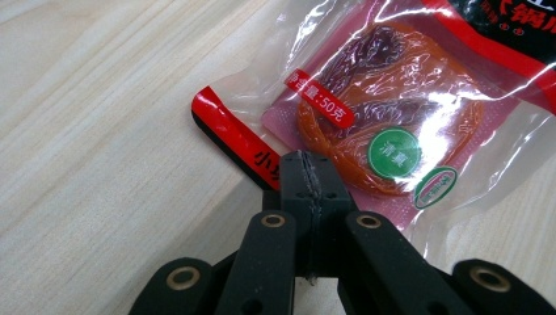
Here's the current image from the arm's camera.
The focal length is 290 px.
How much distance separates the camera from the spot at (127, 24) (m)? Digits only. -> 0.129
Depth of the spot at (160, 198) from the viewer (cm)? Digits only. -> 10.8
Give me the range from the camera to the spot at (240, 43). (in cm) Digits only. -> 13.4
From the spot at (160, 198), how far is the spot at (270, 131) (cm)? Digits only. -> 5.0
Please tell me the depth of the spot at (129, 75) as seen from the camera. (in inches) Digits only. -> 4.8
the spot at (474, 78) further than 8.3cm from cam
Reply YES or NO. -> YES.
